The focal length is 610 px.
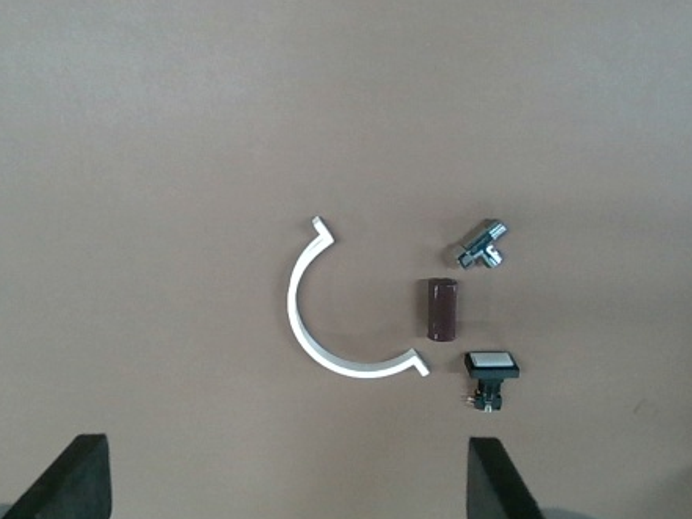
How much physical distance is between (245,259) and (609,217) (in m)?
0.378

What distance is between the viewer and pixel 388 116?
0.602 metres

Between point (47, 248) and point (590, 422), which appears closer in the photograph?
point (47, 248)

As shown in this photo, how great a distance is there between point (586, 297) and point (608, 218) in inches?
3.36

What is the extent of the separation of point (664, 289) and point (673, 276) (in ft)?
0.053

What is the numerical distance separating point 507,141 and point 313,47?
215 mm

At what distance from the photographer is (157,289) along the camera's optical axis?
24.86 inches

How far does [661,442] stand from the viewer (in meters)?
0.691

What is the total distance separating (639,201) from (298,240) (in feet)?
1.154

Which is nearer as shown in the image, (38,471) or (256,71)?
(256,71)

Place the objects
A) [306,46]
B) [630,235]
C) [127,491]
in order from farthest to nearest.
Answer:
[127,491], [630,235], [306,46]

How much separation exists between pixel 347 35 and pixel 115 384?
0.439 m

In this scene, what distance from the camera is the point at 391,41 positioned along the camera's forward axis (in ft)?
1.922

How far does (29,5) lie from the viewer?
0.566 meters

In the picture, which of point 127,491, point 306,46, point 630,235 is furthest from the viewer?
point 127,491

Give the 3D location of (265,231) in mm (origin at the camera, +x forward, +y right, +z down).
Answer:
(623, -82, -29)

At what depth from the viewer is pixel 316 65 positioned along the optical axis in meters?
0.588

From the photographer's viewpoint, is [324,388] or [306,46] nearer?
[306,46]

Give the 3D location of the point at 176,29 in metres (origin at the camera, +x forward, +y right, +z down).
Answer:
(0.576, -0.164, -0.223)

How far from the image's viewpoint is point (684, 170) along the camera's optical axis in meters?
0.624

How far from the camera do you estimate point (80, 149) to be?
23.53 inches

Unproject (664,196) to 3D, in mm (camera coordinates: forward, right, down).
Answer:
(629, 327, -65)

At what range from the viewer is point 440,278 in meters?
0.639
